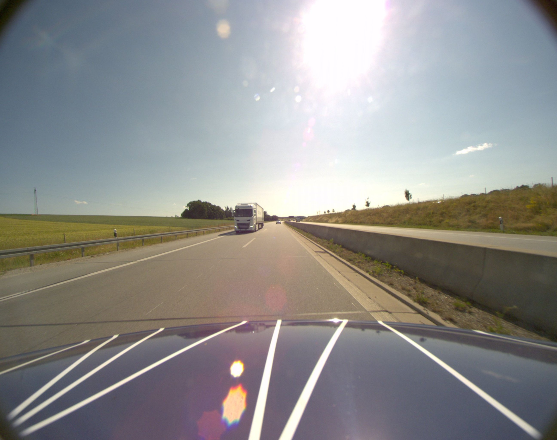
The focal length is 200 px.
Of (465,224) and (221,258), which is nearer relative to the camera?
(221,258)

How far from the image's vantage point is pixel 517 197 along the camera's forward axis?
1812cm

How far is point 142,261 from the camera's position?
28.6 feet

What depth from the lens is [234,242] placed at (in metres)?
15.0

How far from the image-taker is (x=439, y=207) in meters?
26.6

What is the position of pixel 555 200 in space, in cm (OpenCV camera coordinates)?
(2150, -172, 1523)

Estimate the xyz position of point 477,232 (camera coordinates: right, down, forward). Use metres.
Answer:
(14.92, 0.79, 14.76)

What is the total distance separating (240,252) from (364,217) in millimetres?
41789

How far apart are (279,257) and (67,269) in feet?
26.8

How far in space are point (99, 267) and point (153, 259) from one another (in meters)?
1.83

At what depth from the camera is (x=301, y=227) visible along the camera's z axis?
2714 centimetres

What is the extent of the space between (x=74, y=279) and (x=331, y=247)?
10080 millimetres

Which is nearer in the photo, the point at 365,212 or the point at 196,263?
the point at 196,263

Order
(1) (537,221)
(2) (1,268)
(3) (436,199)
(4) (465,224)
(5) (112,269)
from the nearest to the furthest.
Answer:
(5) (112,269), (2) (1,268), (1) (537,221), (4) (465,224), (3) (436,199)

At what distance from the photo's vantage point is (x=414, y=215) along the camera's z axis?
95.5 ft

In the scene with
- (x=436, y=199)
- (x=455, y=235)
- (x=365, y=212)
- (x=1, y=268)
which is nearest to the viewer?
(x=1, y=268)

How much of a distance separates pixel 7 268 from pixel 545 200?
3463 cm

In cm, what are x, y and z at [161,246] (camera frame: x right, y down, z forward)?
(-831, 171, 1379)

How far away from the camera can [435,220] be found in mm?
23819

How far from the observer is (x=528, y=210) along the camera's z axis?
1612cm

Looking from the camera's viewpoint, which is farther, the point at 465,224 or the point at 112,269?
the point at 465,224

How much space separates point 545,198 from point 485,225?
13.2 feet

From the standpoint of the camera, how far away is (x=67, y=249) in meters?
9.45
